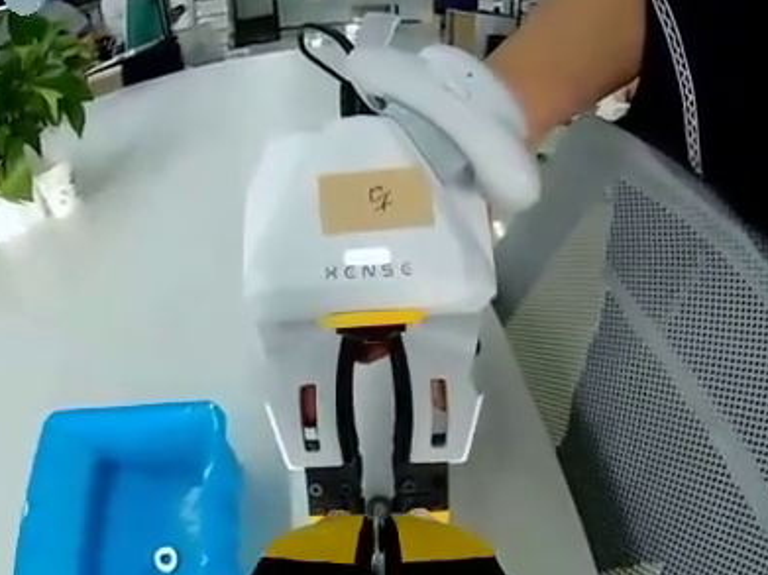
Measure longest side of the tan label. Use centimetres. -> 2.4 cm
What distance is there between the tan label located at (x=391, y=199) and the bare forearm located at (x=574, y=52)? Use centimetres. -> 20.4 cm
Tell me which of the tan label and the bare forearm located at (x=574, y=52) sits nearer to the lens. -> the tan label
